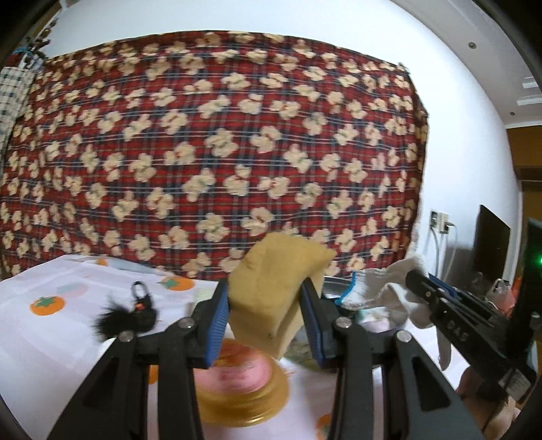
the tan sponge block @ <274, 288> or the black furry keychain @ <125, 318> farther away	The black furry keychain.
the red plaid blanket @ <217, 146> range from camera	463 mm.
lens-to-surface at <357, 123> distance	532 mm.
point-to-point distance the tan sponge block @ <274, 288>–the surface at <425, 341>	395 mm.
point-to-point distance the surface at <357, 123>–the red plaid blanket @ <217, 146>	429 mm.
